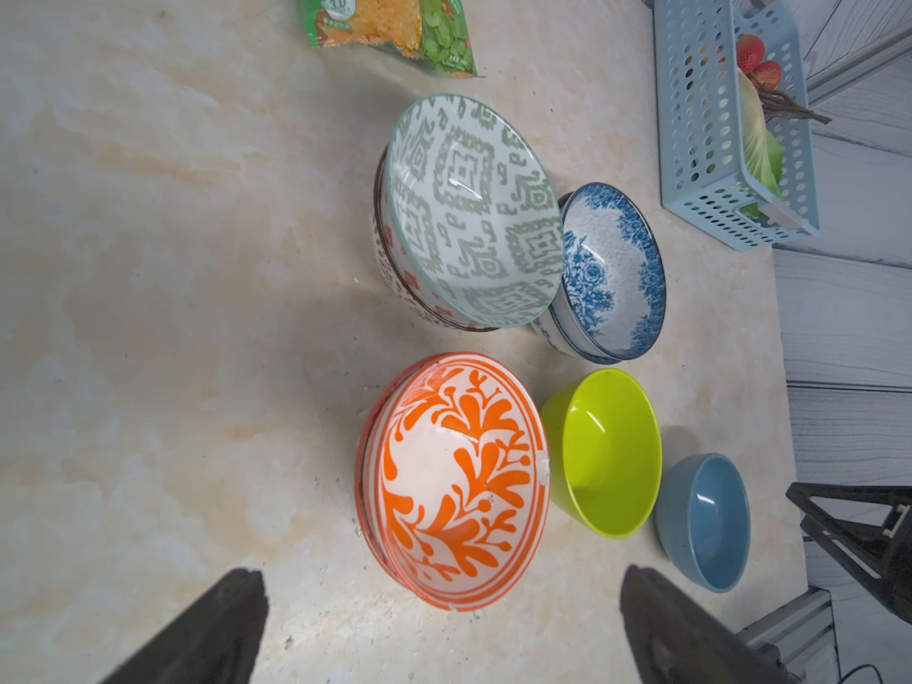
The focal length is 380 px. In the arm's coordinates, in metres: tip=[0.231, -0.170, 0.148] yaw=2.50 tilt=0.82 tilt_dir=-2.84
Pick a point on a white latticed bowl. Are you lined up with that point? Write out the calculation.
White latticed bowl: pixel (391, 260)
Spot straight below the gripper: (294, 491)
Error right in the image ≈ 0.028 m
Error up in the image ≈ 0.110 m
Image right, in the arm's axes = (cos(yaw), sin(yaw)) = (cos(2.50), sin(2.50)) = (-0.801, 0.598)
Image up, in the arm's axes = (-sin(yaw), cos(yaw)) = (-0.598, -0.801)
Move = error right × image right + error up × image up = 0.028 × (-0.801, 0.598) + 0.110 × (-0.598, -0.801) = (-0.088, -0.071) m
Target = tip + move = (0.231, -0.170) + (-0.088, -0.071) = (0.143, -0.241) m
Length of the move = √((-0.088)² + (-0.071)²) = 0.113 m
Lined up (within 0.02 m)? 0.113 ≥ 0.02, so no
